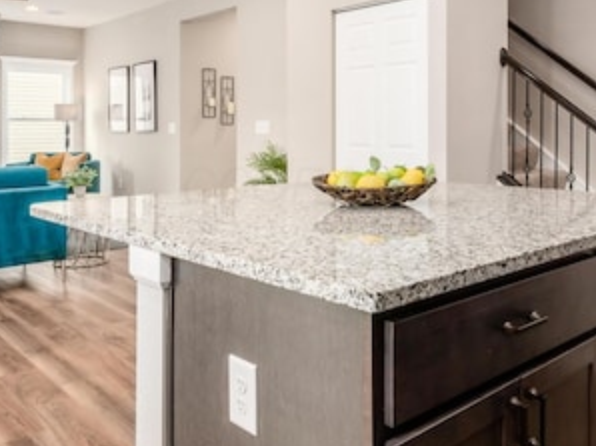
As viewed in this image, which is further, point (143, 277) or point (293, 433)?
point (143, 277)

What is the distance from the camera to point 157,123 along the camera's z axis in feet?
27.1

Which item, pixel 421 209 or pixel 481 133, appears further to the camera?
pixel 481 133

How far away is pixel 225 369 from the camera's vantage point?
123 cm

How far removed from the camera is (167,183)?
8.20 meters

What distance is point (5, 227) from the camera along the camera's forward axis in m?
4.61

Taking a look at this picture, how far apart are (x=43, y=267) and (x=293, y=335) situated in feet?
16.8

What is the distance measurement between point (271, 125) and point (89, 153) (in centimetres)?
425

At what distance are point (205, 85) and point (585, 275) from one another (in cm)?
707

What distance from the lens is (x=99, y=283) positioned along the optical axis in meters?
4.98

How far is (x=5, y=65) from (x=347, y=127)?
6.62 m

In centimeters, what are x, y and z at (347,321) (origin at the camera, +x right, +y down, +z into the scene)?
(7, 14, 96)

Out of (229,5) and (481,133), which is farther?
(229,5)

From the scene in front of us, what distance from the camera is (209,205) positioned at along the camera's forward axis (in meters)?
1.84

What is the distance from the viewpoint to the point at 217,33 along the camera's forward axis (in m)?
8.06

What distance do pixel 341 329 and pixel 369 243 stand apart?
0.30m

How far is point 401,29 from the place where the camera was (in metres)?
4.37

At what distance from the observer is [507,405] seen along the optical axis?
44.8 inches

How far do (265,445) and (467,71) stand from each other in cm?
354

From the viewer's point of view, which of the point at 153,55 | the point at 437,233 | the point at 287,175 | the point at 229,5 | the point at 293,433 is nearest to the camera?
the point at 293,433

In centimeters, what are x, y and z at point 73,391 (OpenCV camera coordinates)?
(-97, 72, 291)

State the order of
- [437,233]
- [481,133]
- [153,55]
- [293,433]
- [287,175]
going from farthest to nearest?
[153,55] > [287,175] > [481,133] > [437,233] > [293,433]

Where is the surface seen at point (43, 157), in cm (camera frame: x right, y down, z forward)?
(-349, -92, 902)
